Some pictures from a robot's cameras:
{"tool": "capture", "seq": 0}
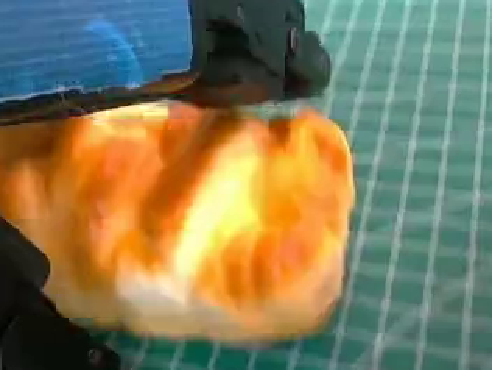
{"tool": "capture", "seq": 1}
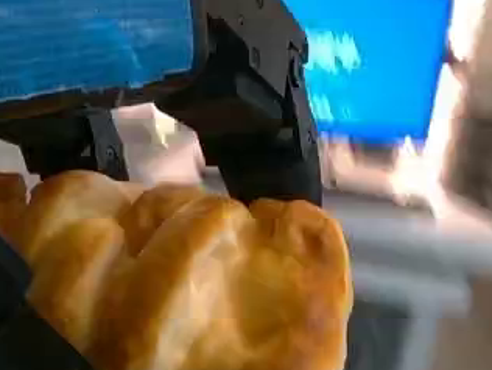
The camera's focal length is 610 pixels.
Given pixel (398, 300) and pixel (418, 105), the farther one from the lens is pixel (418, 105).
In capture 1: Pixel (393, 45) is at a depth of 122 cm.
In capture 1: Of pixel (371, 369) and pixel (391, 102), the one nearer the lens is pixel (371, 369).
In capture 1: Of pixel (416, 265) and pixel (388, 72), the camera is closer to pixel (416, 265).
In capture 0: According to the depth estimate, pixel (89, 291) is 14 cm from the camera.
